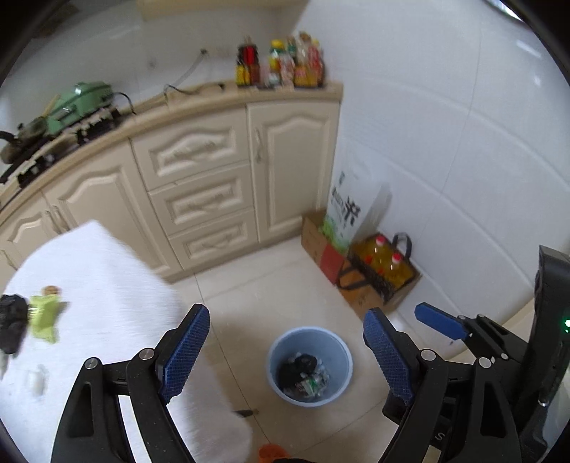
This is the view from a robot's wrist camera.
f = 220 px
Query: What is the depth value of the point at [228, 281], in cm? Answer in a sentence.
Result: The distance between the lens and the point at [228, 281] is 101.7 cm.
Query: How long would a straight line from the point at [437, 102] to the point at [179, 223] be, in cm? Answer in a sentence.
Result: The Euclidean distance from the point at [437, 102] to the point at [179, 223] measures 97.0 cm.
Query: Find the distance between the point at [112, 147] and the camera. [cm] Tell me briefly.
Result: The camera depth at the point at [112, 147] is 46.4 cm.
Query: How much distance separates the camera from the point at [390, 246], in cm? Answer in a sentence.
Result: Measured from the camera, the point at [390, 246] is 80.1 cm away.
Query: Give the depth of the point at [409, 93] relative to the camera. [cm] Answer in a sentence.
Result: By my estimate, the point at [409, 93] is 47.1 cm from the camera.
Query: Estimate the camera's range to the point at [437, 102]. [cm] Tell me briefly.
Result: The camera depth at the point at [437, 102] is 40.8 cm.
